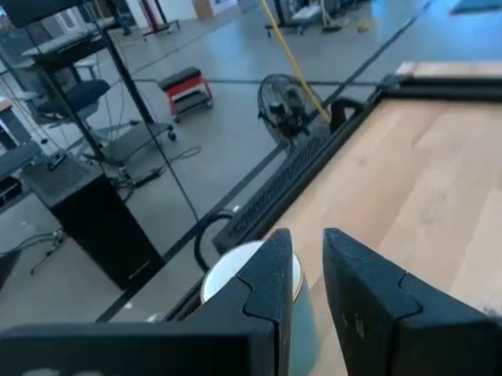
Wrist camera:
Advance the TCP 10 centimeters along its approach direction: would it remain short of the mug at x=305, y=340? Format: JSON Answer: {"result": true}
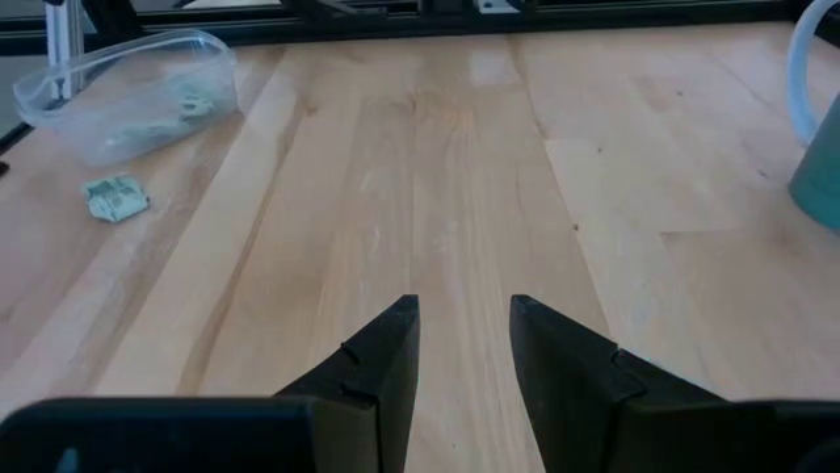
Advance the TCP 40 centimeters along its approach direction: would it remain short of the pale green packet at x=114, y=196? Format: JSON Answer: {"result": false}
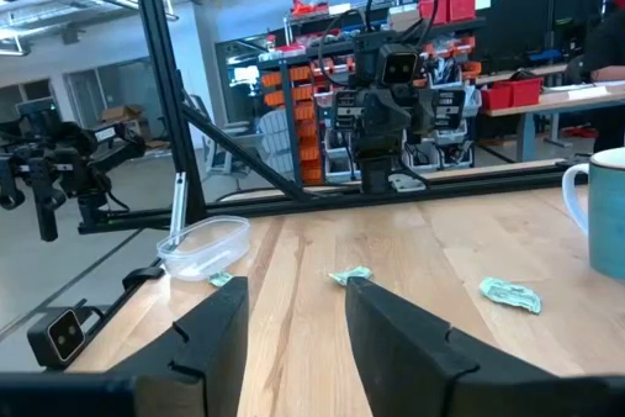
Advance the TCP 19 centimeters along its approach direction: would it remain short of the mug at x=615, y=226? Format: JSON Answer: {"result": true}
